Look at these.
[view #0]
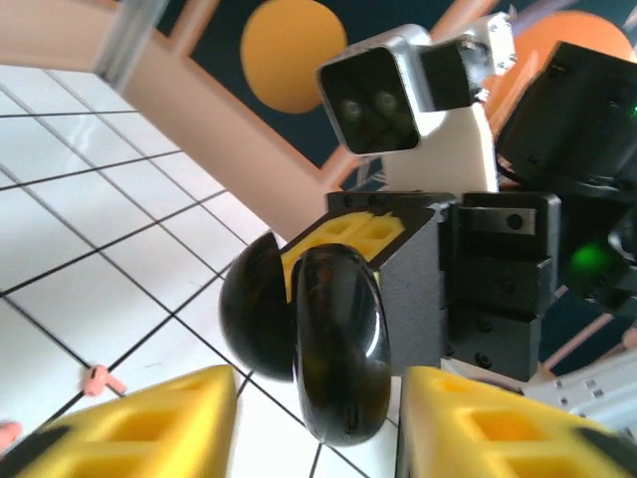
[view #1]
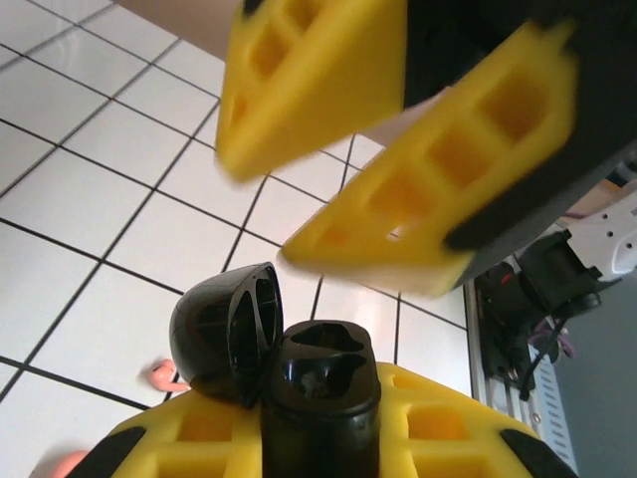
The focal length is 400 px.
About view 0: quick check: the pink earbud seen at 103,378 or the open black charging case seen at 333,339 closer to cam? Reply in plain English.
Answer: It looks like the open black charging case is nearer.
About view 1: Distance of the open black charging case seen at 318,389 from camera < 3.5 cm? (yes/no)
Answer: No.
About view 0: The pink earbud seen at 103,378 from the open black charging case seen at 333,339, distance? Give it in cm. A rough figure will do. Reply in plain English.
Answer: Roughly 29 cm in a straight line.
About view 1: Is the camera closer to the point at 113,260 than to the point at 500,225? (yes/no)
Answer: No.
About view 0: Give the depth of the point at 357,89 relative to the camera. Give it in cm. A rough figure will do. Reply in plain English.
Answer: Looks like 15 cm.
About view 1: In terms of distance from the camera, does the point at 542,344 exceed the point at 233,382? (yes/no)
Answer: Yes.
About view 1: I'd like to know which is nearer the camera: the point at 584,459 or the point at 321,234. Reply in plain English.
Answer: The point at 321,234, it seems.
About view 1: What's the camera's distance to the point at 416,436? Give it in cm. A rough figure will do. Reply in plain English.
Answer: Depth: 7 cm.
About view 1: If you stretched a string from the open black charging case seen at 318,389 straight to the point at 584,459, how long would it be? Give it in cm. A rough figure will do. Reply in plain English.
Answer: They're about 53 cm apart.
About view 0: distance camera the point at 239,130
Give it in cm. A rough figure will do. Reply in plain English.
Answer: That's 70 cm.
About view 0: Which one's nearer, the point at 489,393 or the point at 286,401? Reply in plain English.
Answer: The point at 489,393, it seems.
